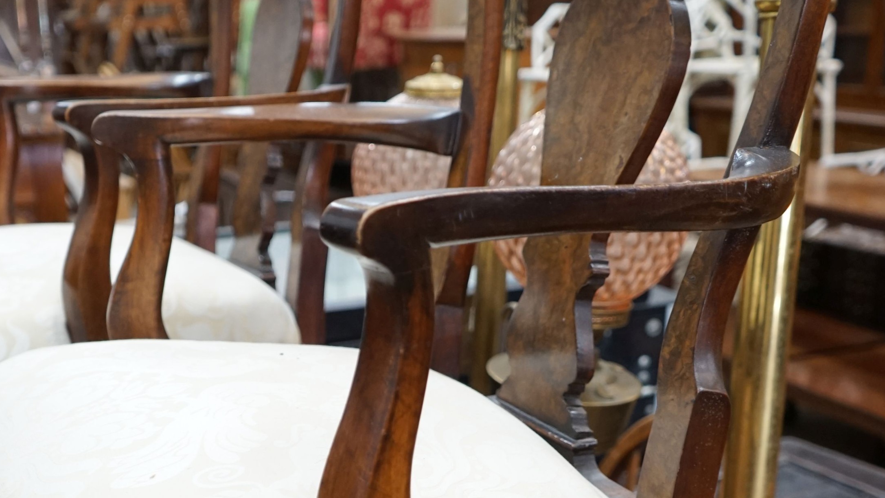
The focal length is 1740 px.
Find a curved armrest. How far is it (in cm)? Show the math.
Position in the image: (562, 207)
Opposite edges: (322, 228), (792, 187)
Size in pixels = √((792 − 322)² + (228 − 187)²) = 472 px
Physical size ≈ 26.7 cm
Depth = focal length × physical size / size in pixels = 1740 × 26.7 / 472 = 98.4 cm
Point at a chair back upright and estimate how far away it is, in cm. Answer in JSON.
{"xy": [632, 39], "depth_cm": 123.0}
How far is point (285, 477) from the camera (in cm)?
102.5
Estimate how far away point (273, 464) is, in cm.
103.7
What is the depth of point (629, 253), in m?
1.680
